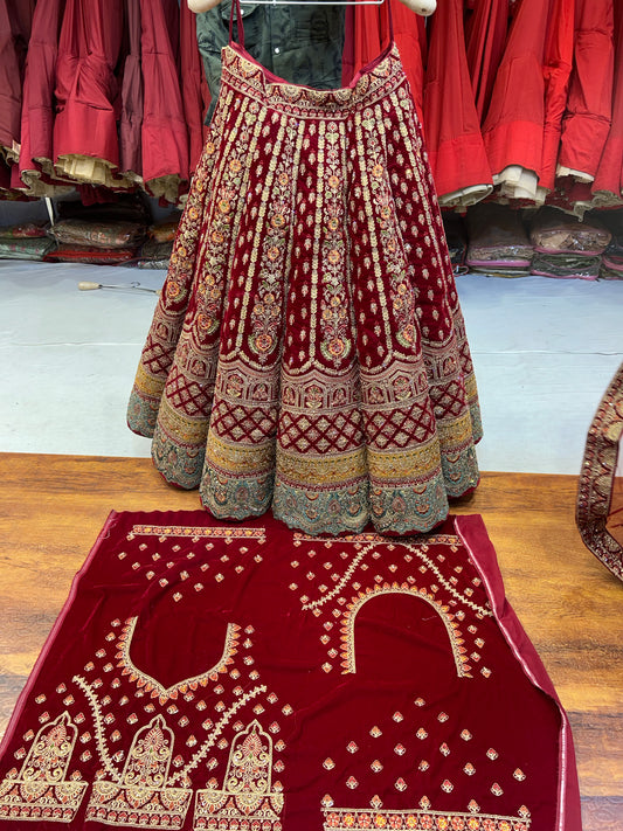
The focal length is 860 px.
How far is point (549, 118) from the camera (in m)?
2.512
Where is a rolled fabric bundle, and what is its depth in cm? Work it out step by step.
Pixel: (98, 234)
Edges: (48, 232), (144, 235)
Size in the image = sqrt((144 - 48)**2 + (235 - 232)**2) = 96 px
Actual size ~ 35.0 cm
Depth = focal length * actual size / size in the image = 860 * 35.0 / 96 = 313.5 cm
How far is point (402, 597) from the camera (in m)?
1.471
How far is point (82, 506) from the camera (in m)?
1.710
